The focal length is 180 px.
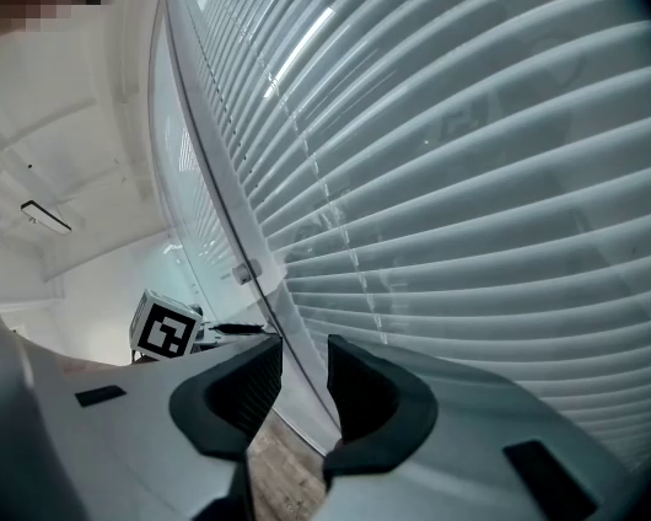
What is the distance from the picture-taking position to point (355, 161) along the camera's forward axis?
0.438ft

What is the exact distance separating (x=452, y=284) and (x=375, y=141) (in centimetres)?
11.6

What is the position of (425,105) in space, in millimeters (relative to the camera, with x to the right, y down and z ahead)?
(63, -92, 84)

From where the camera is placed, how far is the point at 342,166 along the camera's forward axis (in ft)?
0.469

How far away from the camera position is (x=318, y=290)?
0.774ft

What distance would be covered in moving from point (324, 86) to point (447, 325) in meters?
0.218

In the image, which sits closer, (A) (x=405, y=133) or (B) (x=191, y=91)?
(A) (x=405, y=133)

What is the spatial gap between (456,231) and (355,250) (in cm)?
8.6

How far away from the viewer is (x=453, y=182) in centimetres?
9.7

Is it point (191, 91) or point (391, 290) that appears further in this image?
point (191, 91)

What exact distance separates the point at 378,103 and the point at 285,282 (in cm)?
25.3

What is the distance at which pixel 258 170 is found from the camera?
0.717 feet

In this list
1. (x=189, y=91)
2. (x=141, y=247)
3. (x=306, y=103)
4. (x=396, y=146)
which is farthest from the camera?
(x=141, y=247)

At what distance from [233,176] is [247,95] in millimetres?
125

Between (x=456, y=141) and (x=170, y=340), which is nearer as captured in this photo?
(x=456, y=141)

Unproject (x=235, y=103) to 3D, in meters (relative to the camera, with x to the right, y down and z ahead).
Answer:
(-0.123, -0.219, 0.190)

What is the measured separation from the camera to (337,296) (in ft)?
0.708

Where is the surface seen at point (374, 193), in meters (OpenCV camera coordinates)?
(0.038, -0.051, 0.136)

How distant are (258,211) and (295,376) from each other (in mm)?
321

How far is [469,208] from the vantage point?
96mm

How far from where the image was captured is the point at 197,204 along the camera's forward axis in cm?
46.1

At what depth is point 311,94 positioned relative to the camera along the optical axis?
0.411 feet

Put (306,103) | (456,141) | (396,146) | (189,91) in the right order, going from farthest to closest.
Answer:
(189,91) > (306,103) > (396,146) > (456,141)
